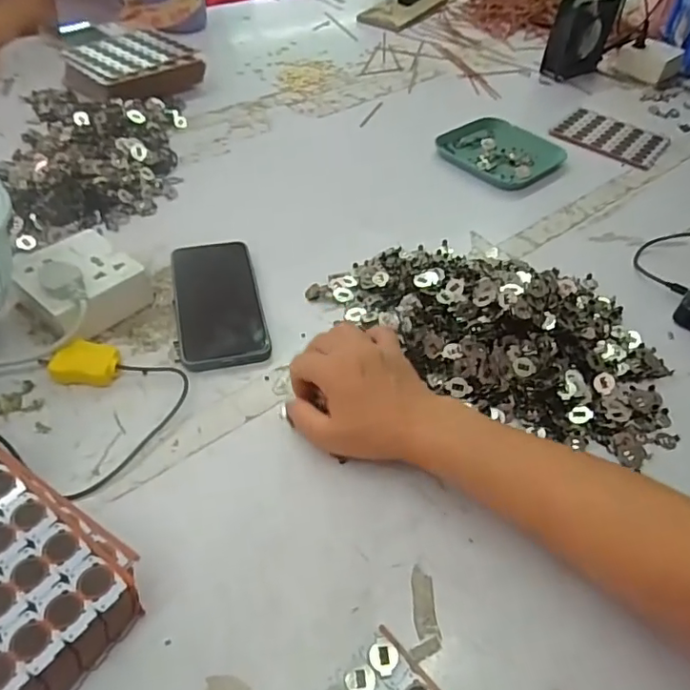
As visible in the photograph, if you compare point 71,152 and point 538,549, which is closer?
point 538,549

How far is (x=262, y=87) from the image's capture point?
2.769ft

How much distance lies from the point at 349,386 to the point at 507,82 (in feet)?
2.438

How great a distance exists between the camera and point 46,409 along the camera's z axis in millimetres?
436

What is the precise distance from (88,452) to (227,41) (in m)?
0.778

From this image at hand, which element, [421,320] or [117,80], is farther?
[117,80]

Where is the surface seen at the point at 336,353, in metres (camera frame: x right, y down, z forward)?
(-0.006, 0.007, 0.407)

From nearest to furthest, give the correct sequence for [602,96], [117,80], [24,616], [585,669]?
1. [24,616]
2. [585,669]
3. [117,80]
4. [602,96]

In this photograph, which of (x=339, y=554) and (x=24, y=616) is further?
(x=339, y=554)

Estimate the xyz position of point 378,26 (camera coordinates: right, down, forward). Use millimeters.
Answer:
(64, -586, 1041)

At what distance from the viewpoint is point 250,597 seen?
1.118 ft

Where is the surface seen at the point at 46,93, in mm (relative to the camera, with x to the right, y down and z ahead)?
(-407, -341, 784)

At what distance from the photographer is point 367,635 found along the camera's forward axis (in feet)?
1.065

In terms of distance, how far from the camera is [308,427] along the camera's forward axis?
0.415 meters

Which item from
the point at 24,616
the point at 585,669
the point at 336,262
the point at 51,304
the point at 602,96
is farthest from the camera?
the point at 602,96

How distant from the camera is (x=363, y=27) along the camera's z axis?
40.72 inches

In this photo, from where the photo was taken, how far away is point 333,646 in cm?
32.0

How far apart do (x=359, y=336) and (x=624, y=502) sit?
0.217 metres

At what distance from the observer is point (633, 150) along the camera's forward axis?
765 millimetres

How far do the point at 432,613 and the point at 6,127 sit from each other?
2.508 feet

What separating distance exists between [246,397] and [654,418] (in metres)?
0.342

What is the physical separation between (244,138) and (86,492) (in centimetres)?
51.8

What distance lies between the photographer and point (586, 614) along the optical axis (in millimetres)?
325
